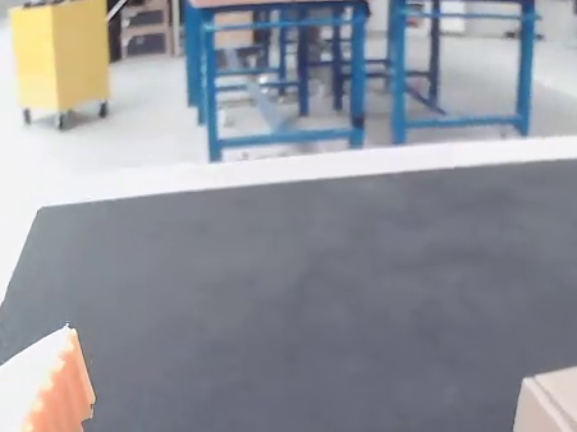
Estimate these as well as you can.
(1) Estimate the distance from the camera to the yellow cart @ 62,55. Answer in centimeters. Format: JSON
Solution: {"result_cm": 439.9}
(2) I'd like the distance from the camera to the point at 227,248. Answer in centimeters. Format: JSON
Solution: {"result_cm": 75.9}
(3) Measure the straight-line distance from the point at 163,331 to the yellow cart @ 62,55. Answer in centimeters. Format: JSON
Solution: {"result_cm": 423.3}
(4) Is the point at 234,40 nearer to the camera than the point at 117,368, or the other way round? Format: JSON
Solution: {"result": "point at 117,368"}
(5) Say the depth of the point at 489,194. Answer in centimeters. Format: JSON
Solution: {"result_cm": 89.4}
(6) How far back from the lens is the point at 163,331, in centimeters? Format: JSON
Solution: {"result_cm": 59.5}
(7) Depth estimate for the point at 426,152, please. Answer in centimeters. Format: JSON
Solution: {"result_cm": 107.4}
